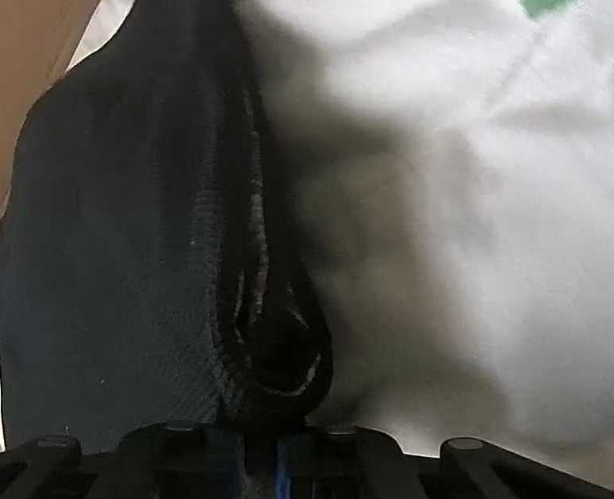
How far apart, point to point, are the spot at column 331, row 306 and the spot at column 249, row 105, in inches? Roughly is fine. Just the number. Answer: 2
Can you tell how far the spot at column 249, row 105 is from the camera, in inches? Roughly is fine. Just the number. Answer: 6
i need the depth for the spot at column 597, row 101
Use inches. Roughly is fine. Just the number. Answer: 4
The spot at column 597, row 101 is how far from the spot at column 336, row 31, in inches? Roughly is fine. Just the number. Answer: 4
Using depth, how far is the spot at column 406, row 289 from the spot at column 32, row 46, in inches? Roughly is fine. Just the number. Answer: 17
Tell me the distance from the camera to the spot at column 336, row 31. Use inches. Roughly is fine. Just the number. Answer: 7
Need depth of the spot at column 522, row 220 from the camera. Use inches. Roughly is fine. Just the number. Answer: 5
